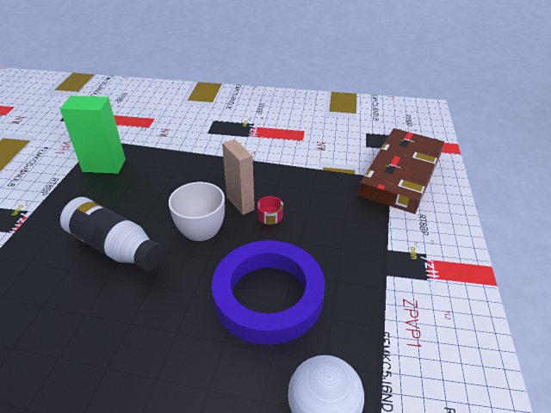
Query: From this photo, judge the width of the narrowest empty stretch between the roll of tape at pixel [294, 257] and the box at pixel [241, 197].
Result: Roughly 7.0 cm
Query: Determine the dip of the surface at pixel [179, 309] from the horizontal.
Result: Roughly 0 degrees
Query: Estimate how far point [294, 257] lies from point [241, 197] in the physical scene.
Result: Roughly 10.9 cm
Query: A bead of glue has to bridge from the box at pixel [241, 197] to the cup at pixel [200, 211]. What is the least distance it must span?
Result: Roughly 2.2 cm
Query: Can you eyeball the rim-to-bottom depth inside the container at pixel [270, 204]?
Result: Roughly 1.6 cm
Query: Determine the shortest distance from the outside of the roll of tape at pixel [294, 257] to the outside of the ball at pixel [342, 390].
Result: Roughly 4.1 cm
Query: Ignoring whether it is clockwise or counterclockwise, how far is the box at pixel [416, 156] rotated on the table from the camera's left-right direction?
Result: Roughly 62 degrees
